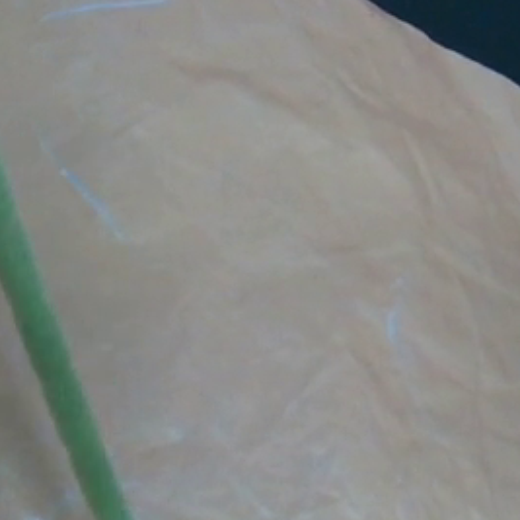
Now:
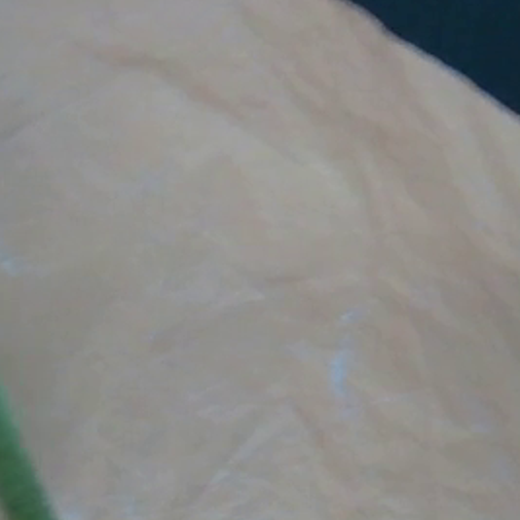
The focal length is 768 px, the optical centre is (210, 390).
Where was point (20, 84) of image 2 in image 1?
[127, 95]
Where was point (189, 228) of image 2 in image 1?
[262, 206]
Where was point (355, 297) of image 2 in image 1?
[407, 264]
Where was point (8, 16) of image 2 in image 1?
[117, 43]
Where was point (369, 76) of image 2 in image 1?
[416, 79]
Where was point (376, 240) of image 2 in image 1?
[426, 217]
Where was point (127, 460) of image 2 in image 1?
[215, 389]
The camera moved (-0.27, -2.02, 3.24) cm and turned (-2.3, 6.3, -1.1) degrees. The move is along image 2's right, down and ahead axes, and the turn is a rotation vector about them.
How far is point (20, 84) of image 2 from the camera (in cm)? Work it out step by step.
In image 1: (127, 95)
Lens distortion: small
Without the rotation = (127, 95) rotated by (2.3, -6.3, 1.1) degrees = (44, 51)
Parallax in y = 51 − 84 = -33 px
Pixels from centre = 51 − 390 = -339 px
Depth = (focal length × move down − pixels from centre × move ahead) ÷ parallax = (768 × (-2.02) − (-339) × 3.24) ÷ (-33) = (-1551.36 − (-1098.36)) ÷ (-33) = -453 ÷ (-33) = 13.7 cm
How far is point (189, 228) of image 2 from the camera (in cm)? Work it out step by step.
In image 1: (262, 206)
Lens distortion: small
Without the rotation = (262, 206) rotated by (2.3, -6.3, 1.1) degrees = (181, 174)
Parallax in y = 174 − 228 = -54 px
Pixels from centre = 174 − 390 = -216 px
Depth = (focal length × move down − pixels from centre × move ahead) ÷ parallax = (768 × (-2.02) − (-216) × 3.24) ÷ (-54) = (-1551.36 − (-699.84)) ÷ (-54) = -851.52 ÷ (-54) = 15.8 cm
